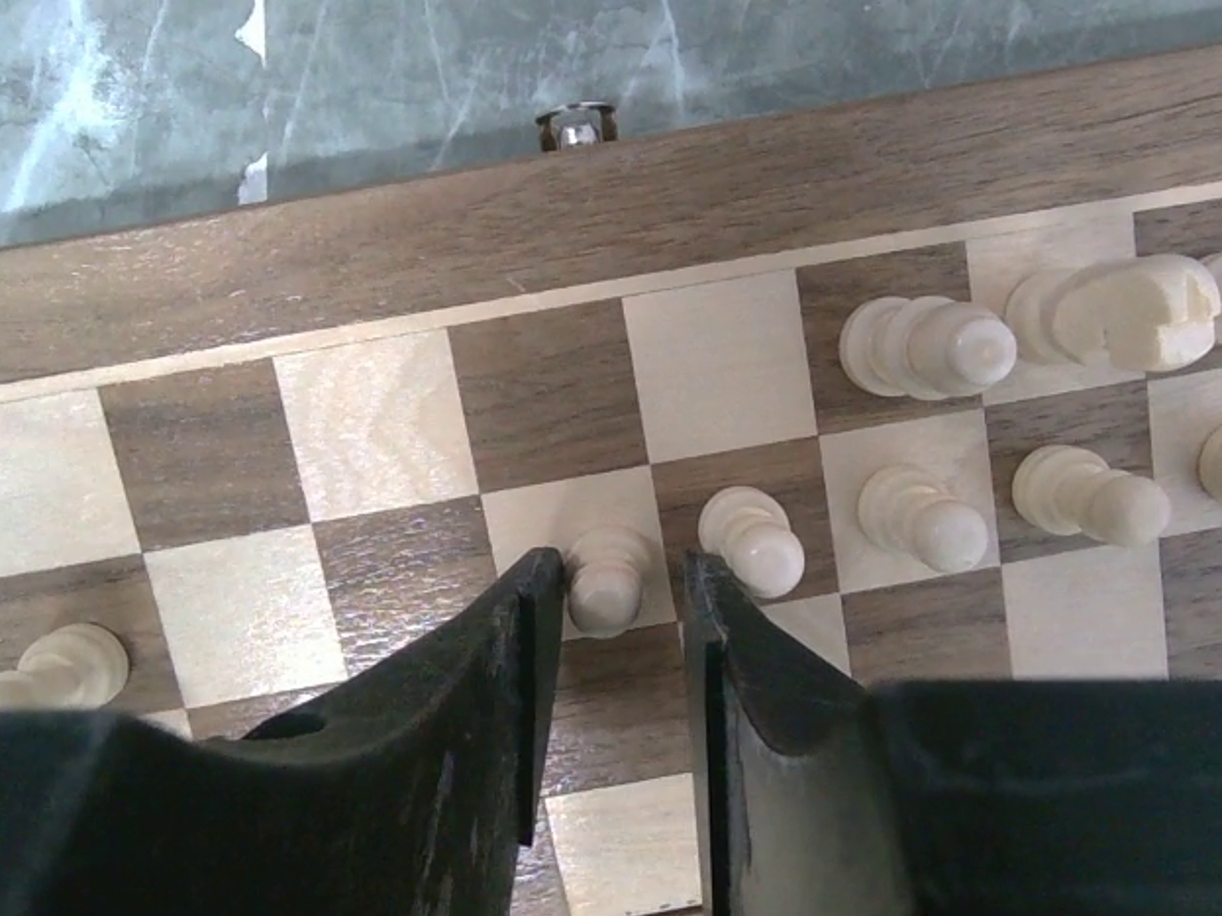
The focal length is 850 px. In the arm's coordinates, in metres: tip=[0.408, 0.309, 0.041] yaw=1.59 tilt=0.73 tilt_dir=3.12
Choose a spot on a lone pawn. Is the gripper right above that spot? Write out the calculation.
Lone pawn: pixel (53, 667)
Where the gripper would land: (622, 573)
Error right in the picture ≈ -0.095 m
Error up in the picture ≈ -0.014 m
Picture right, in the arm's axes = (cos(yaw), sin(yaw)) = (cos(1.59), sin(1.59)) = (-0.019, 1.000)
Picture up, in the arm's axes = (-sin(yaw), cos(yaw)) = (-1.000, -0.019)
Move = error right × picture right + error up × picture up = -0.095 × (-0.019, 1.000) + (-0.014) × (-1.000, -0.019) = (0.016, -0.095) m
New position = tip + move = (0.408, 0.309) + (0.016, -0.095) = (0.424, 0.214) m
Distance to move = √(0.016² + (-0.095)²) = 0.096 m
Lined up (within 0.02 m)? 0.096 ≥ 0.02, so no
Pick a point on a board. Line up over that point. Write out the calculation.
Board: pixel (377, 422)
Where the gripper would land: (622, 573)
Error right in the picture ≈ -0.043 m
Error up in the picture ≈ 0.026 m
Picture right, in the arm's axes = (cos(yaw), sin(yaw)) = (cos(1.59), sin(1.59)) = (-0.019, 1.000)
Picture up, in the arm's axes = (-sin(yaw), cos(yaw)) = (-1.000, -0.019)
Move = error right × picture right + error up × picture up = -0.043 × (-0.019, 1.000) + 0.026 × (-1.000, -0.019) = (-0.025, -0.043) m
New position = tip + move = (0.408, 0.309) + (-0.025, -0.043) = (0.383, 0.266) m
Distance to move = √((-0.025)² + (-0.043)²) = 0.050 m
Lined up to begin with (within 0.02 m)? 0.050 ≥ 0.02, so no
